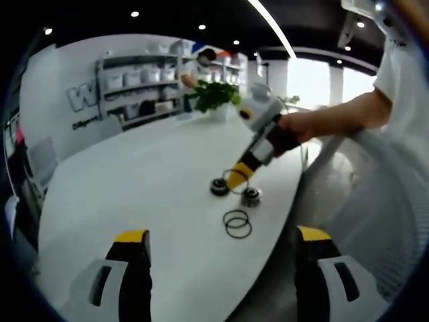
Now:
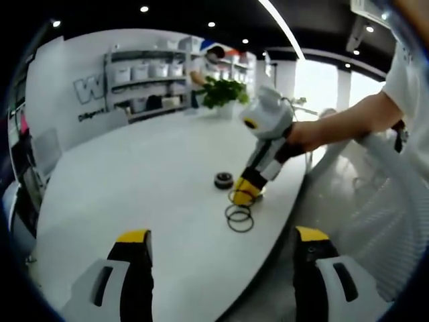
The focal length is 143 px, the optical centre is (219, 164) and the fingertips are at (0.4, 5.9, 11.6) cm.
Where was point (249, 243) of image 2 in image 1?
[248, 249]
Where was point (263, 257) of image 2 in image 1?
[263, 261]
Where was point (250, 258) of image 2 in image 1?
[250, 263]
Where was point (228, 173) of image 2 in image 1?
[224, 179]
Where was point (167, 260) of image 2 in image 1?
[167, 266]
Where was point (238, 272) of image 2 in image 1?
[239, 277]
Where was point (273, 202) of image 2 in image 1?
[270, 203]
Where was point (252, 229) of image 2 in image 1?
[250, 235]
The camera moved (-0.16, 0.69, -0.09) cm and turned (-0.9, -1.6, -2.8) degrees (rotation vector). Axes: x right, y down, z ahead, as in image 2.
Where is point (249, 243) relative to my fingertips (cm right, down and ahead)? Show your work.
Same point in image 1: (248, 249)
Lens distortion: too large to triangulate
Depth by eye ≈ 18.4 cm
Right of the camera ≈ 4.4 cm
Down from the camera ≈ 11.7 cm
From the fingertips = (right, down, depth) - fingertips = (4.4, 11.7, 18.4) - (0.4, 5.9, 11.6) = (4.0, 5.8, 6.8) cm
Is that point where the fingertips would close? no
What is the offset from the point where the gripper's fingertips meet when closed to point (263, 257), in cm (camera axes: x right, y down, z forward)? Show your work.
Same point in image 1: (263, 261)
Lens distortion: too large to triangulate
Depth by eye ≈ 16.1 cm
Right of the camera ≈ 6.2 cm
Down from the camera ≈ 13.0 cm
From the fingertips = (right, down, depth) - fingertips = (6.2, 13.0, 16.1) - (0.4, 5.9, 11.6) = (5.8, 7.1, 4.5) cm
Is that point where the fingertips would close? no
